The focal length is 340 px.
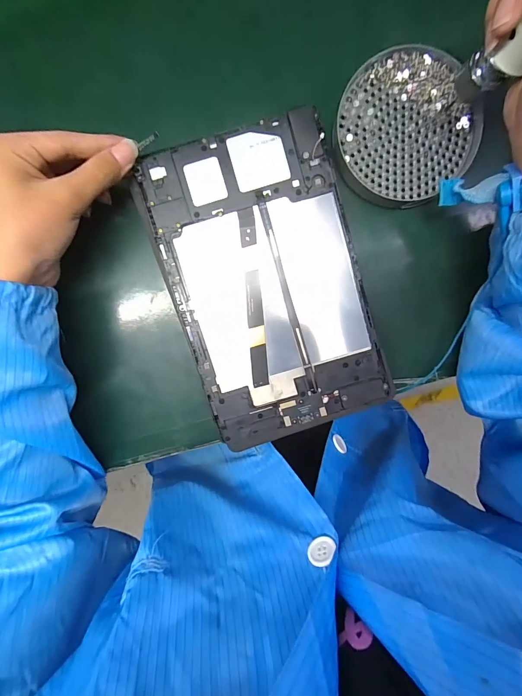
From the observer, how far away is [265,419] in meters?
0.291

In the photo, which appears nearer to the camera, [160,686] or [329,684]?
[329,684]

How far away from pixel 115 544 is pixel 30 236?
0.256 metres

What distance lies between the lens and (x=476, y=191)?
0.796ft

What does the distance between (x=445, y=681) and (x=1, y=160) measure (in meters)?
0.362

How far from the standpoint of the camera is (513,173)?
225 millimetres

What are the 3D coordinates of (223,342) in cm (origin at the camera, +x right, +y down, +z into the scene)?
(-3.1, -0.5, 28.5)

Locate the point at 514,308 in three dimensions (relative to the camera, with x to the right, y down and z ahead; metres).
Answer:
(0.202, -0.031, 0.271)

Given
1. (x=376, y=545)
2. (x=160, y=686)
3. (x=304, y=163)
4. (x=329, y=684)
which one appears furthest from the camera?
(x=304, y=163)

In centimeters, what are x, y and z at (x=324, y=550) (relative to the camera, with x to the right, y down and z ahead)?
(4.3, 13.6, 22.7)

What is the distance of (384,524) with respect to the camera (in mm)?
233

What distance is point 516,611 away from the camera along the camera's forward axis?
0.177 m

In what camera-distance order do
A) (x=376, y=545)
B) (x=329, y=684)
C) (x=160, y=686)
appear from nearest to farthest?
1. (x=329, y=684)
2. (x=160, y=686)
3. (x=376, y=545)

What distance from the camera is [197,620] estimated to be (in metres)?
0.201

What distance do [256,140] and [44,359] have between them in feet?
0.745

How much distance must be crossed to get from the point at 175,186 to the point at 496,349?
0.279 meters

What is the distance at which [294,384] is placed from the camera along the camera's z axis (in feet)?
0.939

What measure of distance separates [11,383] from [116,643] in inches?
6.63

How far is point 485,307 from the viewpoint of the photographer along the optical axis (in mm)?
283

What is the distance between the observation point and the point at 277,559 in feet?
0.752

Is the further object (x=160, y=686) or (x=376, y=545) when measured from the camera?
(x=376, y=545)

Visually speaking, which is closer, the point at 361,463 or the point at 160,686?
the point at 160,686

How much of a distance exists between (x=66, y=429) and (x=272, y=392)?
0.545 ft
